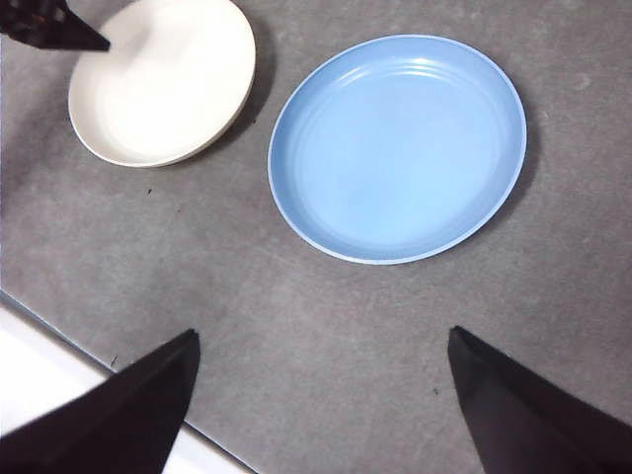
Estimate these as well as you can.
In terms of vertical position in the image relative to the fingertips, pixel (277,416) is further down.
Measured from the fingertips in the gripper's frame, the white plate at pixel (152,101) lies 175 mm left, 35 mm up and 371 mm forward.
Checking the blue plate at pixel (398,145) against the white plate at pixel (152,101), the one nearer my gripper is the blue plate.
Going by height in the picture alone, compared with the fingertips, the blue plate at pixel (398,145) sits higher.
